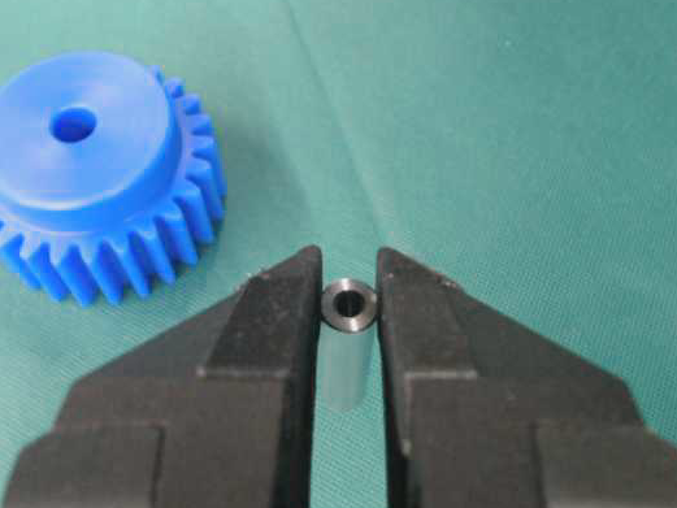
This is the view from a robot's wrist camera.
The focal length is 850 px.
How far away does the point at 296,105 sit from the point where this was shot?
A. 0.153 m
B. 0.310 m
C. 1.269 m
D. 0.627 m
B
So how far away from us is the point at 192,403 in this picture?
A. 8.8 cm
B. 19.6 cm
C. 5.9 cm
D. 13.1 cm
A
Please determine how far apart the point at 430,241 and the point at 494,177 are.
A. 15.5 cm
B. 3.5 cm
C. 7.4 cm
B
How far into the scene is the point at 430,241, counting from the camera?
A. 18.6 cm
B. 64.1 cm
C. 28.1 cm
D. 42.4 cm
C
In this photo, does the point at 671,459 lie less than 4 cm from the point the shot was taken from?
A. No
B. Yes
A
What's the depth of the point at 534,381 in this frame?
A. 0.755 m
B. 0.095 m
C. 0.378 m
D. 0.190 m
B
